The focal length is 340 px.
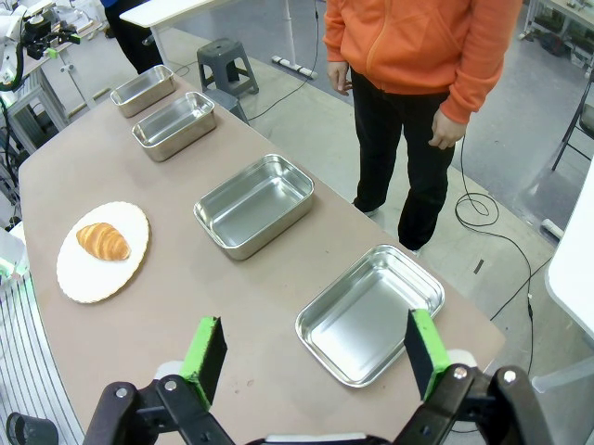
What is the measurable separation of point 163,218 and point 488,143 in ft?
6.188

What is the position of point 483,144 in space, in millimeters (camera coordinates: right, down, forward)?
(1110, -511, 1747)

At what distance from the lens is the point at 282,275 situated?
51.1cm

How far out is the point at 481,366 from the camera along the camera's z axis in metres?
0.394

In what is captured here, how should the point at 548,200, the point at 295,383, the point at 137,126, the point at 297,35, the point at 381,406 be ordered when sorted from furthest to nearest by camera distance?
1. the point at 297,35
2. the point at 548,200
3. the point at 137,126
4. the point at 295,383
5. the point at 381,406

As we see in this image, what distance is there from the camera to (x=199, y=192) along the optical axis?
2.057 ft

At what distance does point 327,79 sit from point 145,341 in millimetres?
2254

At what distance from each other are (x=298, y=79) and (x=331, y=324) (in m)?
2.234

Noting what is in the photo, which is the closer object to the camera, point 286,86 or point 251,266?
point 251,266

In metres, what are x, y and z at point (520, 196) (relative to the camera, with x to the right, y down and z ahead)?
(1.206, -0.181, 1.530)

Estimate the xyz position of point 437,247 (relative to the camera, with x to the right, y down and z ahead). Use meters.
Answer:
(0.648, 0.086, 1.456)

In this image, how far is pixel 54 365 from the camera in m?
0.587

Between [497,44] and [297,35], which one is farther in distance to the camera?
[297,35]

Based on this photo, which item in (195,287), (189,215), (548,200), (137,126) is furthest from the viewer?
(548,200)

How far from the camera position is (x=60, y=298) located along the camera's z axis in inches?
20.66

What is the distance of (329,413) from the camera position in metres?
0.390

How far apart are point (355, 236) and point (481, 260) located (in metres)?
1.155

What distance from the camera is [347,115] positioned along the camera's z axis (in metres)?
2.018

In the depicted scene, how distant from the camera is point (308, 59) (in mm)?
2422

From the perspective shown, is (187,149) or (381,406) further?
(187,149)

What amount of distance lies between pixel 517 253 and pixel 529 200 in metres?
0.358

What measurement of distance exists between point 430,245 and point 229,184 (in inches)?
45.98

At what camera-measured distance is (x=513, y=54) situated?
2.320m
